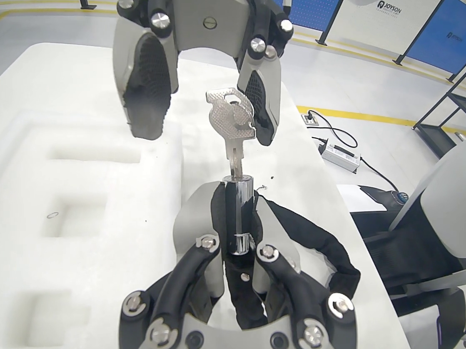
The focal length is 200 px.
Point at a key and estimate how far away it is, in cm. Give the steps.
Location: (233, 121)
Endpoints: (227, 88), (240, 177)
Apparent size = √((240 − 227)² + (177 − 88)²) = 90 px
Real size ≈ 4.6 cm
Distance = focal length × real size / apparent size = 200 × 4.6 / 90 = 10.2 cm
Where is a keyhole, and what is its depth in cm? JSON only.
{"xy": [237, 180], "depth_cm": 11.0}
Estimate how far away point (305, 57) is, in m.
2.337
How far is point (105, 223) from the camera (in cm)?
19.2
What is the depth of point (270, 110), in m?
0.107
